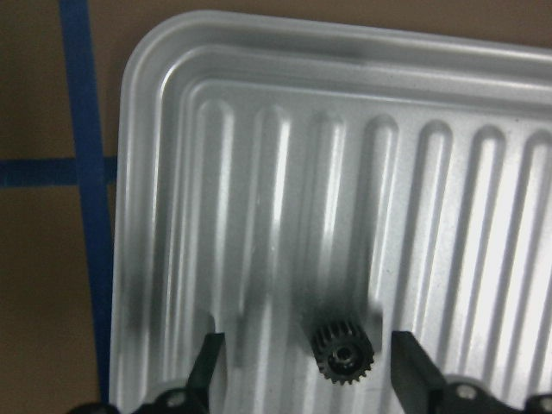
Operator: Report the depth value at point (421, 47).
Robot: The range from the camera to point (421, 47) is 14.2 centimetres.
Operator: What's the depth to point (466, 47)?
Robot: The estimated depth of point (466, 47) from the camera is 14.3 centimetres.
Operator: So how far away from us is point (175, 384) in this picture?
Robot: Along the camera's viewing axis, point (175, 384) is 15.7 centimetres out.
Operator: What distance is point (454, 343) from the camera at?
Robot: The estimated depth of point (454, 343) from the camera is 16.1 centimetres.
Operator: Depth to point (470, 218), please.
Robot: The camera's distance to point (470, 218) comes out to 15.4 centimetres.
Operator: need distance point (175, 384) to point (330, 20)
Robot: Straight-line distance, point (175, 384) to point (330, 20): 14.9 centimetres.
